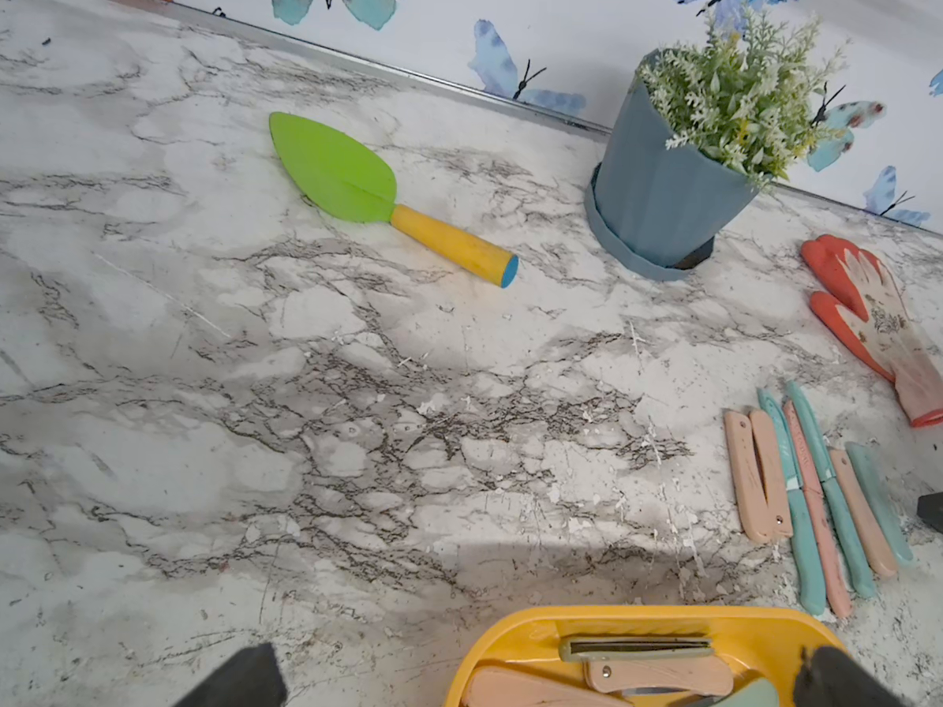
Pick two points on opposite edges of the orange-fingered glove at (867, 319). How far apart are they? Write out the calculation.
True span ~ 21.4 cm
Edge pixels: (821, 236), (925, 425)
Span in the image = sqrt((925 - 821)**2 + (425 - 236)**2) = 216 px
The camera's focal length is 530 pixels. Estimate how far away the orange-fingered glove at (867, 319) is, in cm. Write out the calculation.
Depth = focal length * true span / span in the image = 530 * 21.4 / 216 = 52.5 cm
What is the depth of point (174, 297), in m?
0.325
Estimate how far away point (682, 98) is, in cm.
39.0
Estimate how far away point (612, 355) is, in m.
0.434
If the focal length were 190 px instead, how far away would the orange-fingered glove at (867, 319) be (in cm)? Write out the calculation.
Depth = focal length * true span / span in the image = 190 * 21.4 / 216 = 18.8 cm
